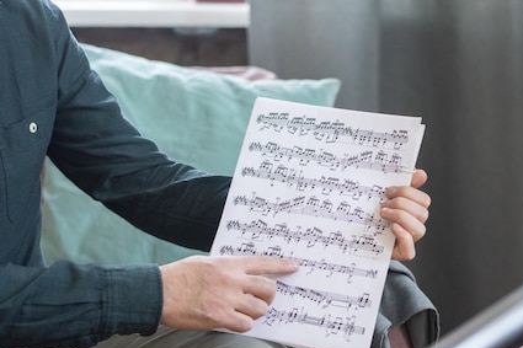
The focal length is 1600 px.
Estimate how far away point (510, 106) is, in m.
2.483
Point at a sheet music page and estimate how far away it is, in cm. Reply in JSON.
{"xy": [320, 217], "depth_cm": 176.4}
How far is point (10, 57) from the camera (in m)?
1.833
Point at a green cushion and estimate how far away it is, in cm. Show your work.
Pixel: (177, 130)
Edges: (44, 251), (335, 79)
Size in the image = √((335 - 44)² + (251 - 79)²) = 338 px
Actual size ≈ 46.6 cm
Depth = focal length · actual size / size in the image = 1600 · 46.6 / 338 = 220.6 cm
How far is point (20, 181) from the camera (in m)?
1.846
